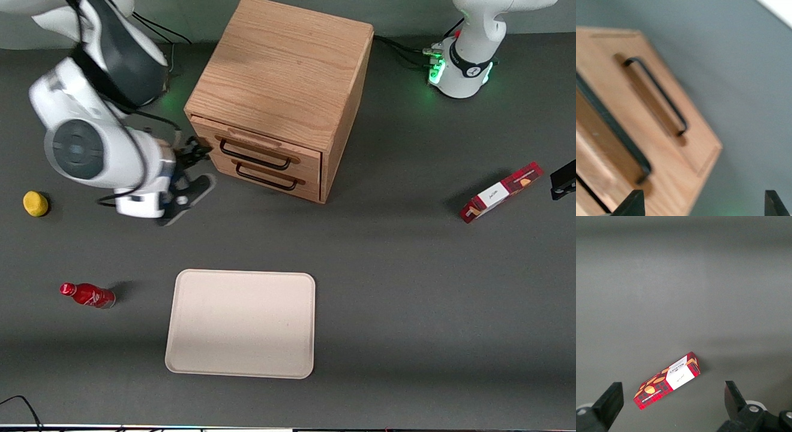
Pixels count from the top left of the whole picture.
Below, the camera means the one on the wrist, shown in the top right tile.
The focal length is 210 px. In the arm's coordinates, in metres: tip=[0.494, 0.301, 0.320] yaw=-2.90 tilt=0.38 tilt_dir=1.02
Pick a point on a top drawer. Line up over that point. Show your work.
Top drawer: at (582, 139)
Where the gripper would land: (752, 90)
Gap right in the image ≈ -0.158 m
Gap up in the image ≈ 0.006 m, ignoring height (the point only appears below the landing spot because of the viewpoint)
Image right, in the arm's axes = (cos(yaw), sin(yaw)) = (cos(-2.90), sin(-2.90)) = (-0.971, -0.239)
Image up, in the arm's axes = (-sin(yaw), cos(yaw)) = (0.239, -0.971)
Move = gap right × image right + gap up × image up = -0.158 × (-0.971, -0.239) + 0.006 × (0.239, -0.971) = (0.155, 0.032) m
Target = tip + move = (0.494, 0.301) + (0.155, 0.032) = (0.649, 0.333) m
Length of the move = √(0.155² + 0.032²) = 0.158 m
Lined up to begin with (within 0.02 m)? 0.158 ≥ 0.02, so no
